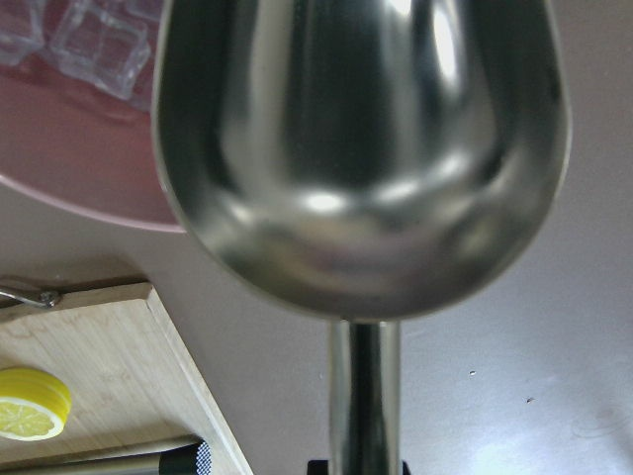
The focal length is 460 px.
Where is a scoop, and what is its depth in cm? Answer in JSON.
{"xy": [361, 153], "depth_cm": 12.4}
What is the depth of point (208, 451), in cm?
39.7
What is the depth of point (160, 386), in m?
0.345
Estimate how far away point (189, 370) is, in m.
0.342
